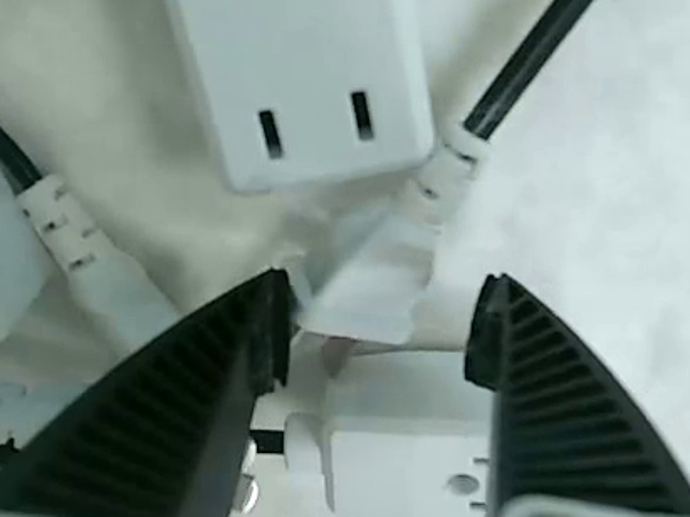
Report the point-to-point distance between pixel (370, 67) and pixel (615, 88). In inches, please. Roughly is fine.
2 in
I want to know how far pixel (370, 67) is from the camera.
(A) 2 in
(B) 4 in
(B) 4 in
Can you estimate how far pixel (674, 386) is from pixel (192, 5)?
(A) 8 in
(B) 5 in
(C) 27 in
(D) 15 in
(B) 5 in
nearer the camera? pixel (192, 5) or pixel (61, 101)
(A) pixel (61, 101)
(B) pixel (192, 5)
(B) pixel (192, 5)
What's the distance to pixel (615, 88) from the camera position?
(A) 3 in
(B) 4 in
(B) 4 in
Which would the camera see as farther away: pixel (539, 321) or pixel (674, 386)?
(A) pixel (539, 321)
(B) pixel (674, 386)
(B) pixel (674, 386)
